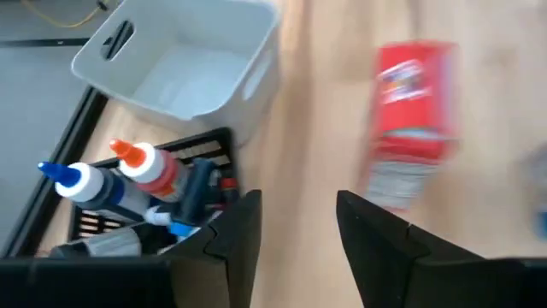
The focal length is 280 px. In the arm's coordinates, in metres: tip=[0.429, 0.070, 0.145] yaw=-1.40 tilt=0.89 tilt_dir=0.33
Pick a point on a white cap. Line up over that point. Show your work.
White cap: at (84, 191)
Going straight down, the gripper lands at: (321, 263)
Gap right in the image ≈ -0.160 m
Gap up in the image ≈ 0.039 m
Image right, in the arm's axes = (cos(yaw), sin(yaw)) = (cos(-1.40), sin(-1.40)) = (0.170, -0.985)
Image up, in the arm's axes = (-sin(yaw), cos(yaw)) = (0.985, 0.170)
Move = gap right * image right + gap up * image up = -0.160 * (0.170, -0.985) + 0.039 * (0.985, 0.170) = (0.011, 0.164) m
Goal = tip + move = (0.429, 0.070) + (0.011, 0.164) = (0.440, 0.234) m
Distance to move = sqrt(0.011^2 + 0.164^2) = 0.164 m
Lined up before moving (within 0.02 m)? 0.164 >= 0.02, so no
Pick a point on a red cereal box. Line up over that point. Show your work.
Red cereal box: at (413, 137)
Going straight down, the gripper lands at: (321, 263)
Gap right in the image ≈ 0.055 m
Gap up in the image ≈ 0.039 m
Image right, in the arm's axes = (cos(yaw), sin(yaw)) = (cos(-1.40), sin(-1.40)) = (0.170, -0.985)
Image up, in the arm's axes = (-sin(yaw), cos(yaw)) = (0.985, 0.170)
Move = gap right * image right + gap up * image up = 0.055 * (0.170, -0.985) + 0.039 * (0.985, 0.170) = (0.048, -0.048) m
Goal = tip + move = (0.429, 0.070) + (0.048, -0.048) = (0.477, 0.022) m
Distance to move = sqrt(0.048^2 + (-0.048)^2) = 0.068 m
Lined up before moving (within 0.02 m)? 0.068 >= 0.02, so no
